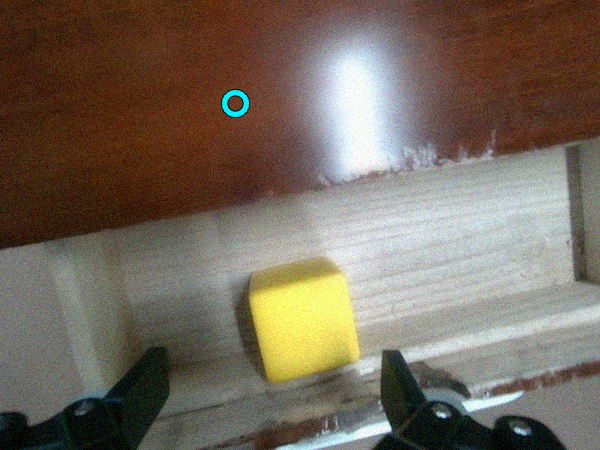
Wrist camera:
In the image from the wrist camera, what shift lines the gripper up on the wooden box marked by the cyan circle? 0.5 in left; 4.2 in up
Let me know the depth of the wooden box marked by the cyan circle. 5.1 in
